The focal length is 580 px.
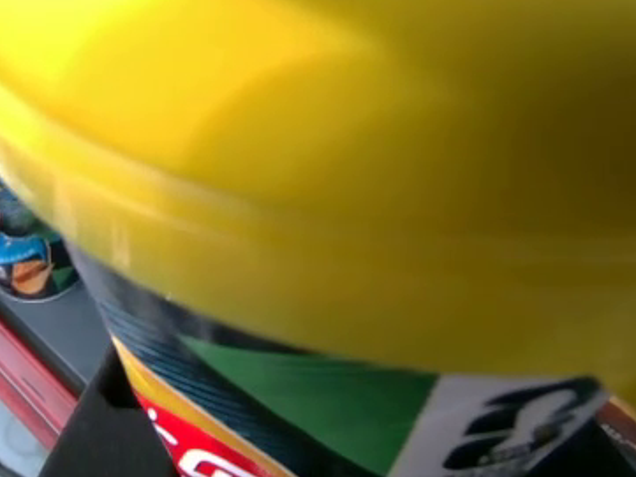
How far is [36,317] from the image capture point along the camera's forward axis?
0.367 metres

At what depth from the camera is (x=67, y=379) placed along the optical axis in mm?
342

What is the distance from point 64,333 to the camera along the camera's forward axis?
0.362m

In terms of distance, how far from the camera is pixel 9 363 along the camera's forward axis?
359mm

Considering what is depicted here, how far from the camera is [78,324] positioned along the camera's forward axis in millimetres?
370
